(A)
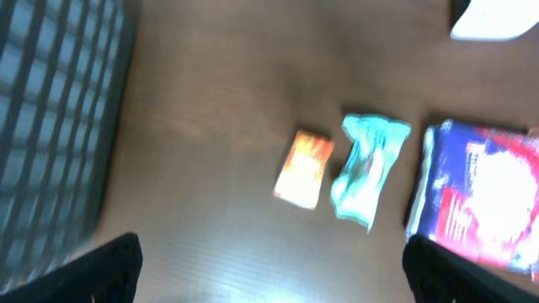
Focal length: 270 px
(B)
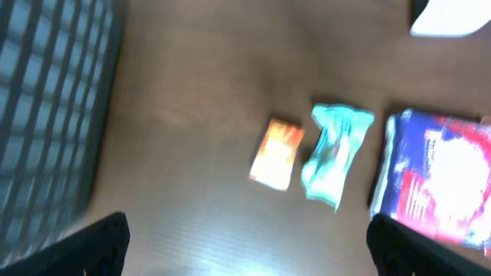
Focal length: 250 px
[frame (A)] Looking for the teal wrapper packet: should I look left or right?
Right.

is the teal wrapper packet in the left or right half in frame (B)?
Right.

